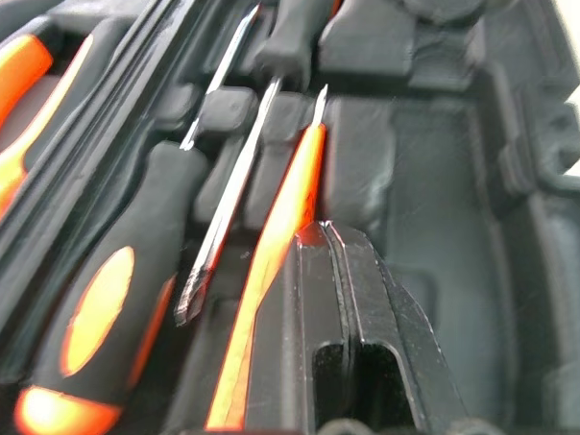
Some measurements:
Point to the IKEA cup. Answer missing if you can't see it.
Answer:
missing
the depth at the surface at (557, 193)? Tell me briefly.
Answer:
9.6 centimeters from the camera.
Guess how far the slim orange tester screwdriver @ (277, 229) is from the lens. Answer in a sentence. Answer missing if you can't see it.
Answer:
It's about 9.9 centimeters away.
